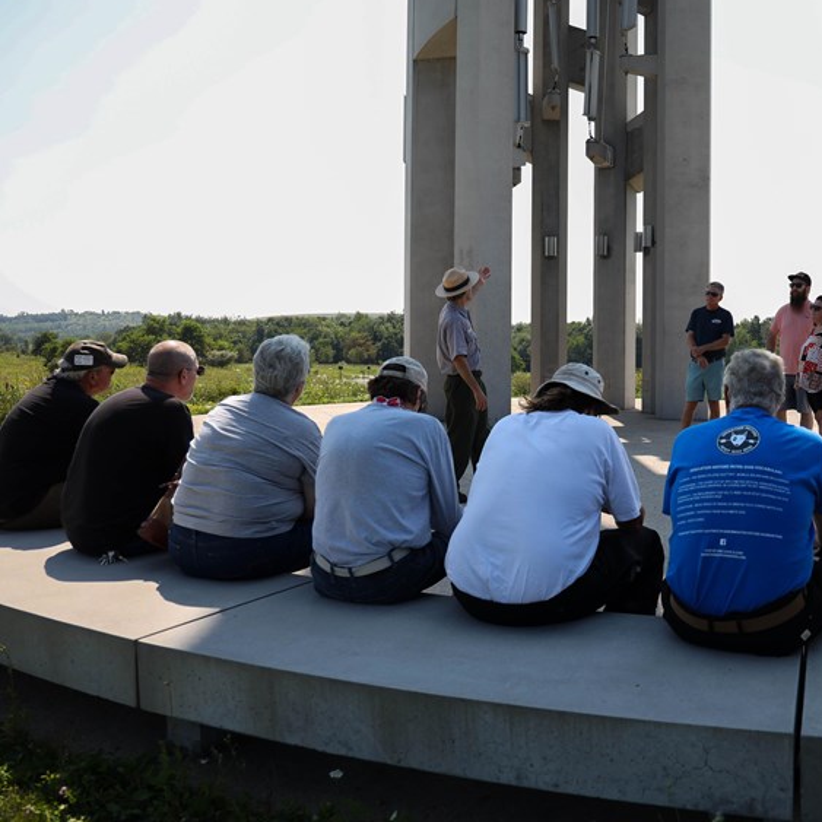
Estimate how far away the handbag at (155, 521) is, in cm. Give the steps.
Opposite edges: (170, 484), (159, 549)
Physical size ~ 29.8 cm
Apparent size = sqrt((170 - 159)**2 + (549 - 484)**2) = 66 px
Focal length ~ 900 px
Distance = focal length * physical size / apparent size = 900 * 29.8 / 66 = 406.4 cm
